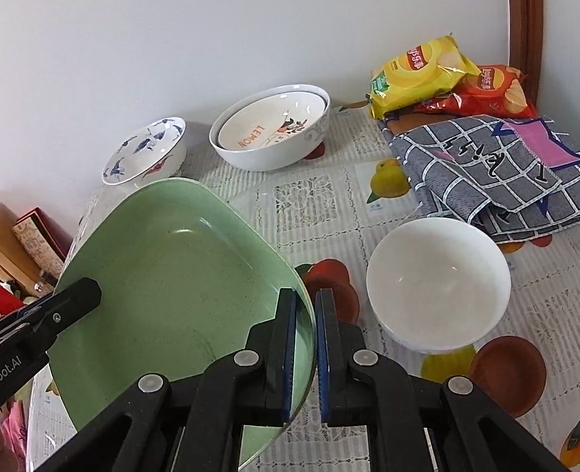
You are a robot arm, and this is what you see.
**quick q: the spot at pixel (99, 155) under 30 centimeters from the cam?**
no

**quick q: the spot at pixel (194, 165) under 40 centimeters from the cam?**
no

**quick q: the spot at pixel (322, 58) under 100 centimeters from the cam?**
yes

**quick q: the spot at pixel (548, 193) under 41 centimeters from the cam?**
yes

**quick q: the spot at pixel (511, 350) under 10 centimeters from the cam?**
no

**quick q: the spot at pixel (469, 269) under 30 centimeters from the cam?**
yes

